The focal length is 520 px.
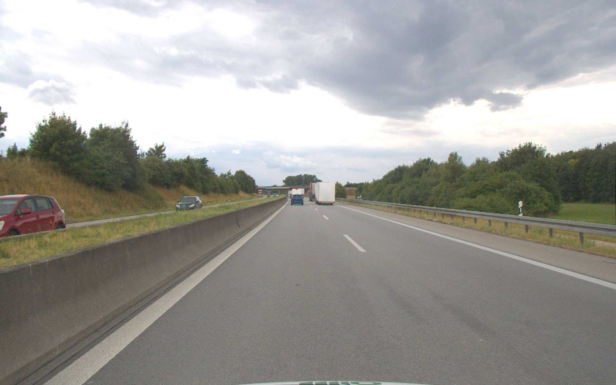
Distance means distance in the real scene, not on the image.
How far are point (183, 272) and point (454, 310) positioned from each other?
204 inches

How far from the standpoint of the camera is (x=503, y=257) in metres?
12.6

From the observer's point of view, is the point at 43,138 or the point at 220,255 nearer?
the point at 220,255

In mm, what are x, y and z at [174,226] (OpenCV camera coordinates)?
(-2788, 716, 10410)

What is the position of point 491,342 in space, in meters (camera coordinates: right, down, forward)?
(1.85, 1.52, 5.39)

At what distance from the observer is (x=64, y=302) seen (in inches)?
206

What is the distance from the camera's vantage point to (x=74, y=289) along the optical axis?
559 cm

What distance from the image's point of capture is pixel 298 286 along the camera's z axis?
8518mm

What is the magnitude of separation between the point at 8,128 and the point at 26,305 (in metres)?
50.0

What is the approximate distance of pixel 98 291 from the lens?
20.2 feet

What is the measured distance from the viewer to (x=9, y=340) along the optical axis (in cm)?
425

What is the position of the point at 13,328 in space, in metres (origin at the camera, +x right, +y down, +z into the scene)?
(-2.53, 1.11, 4.37)

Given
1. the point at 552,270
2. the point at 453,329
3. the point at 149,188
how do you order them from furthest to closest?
the point at 149,188 > the point at 552,270 > the point at 453,329

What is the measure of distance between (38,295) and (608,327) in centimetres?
610

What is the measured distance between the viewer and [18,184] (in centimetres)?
4200

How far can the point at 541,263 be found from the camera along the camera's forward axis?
1159cm

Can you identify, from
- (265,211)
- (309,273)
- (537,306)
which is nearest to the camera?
(537,306)

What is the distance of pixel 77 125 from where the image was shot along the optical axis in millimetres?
53436

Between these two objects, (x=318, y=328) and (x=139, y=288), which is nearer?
(x=318, y=328)

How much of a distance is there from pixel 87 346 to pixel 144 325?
865 mm

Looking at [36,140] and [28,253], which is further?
[36,140]

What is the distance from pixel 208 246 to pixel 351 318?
23.9ft

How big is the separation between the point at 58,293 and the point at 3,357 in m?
1.21
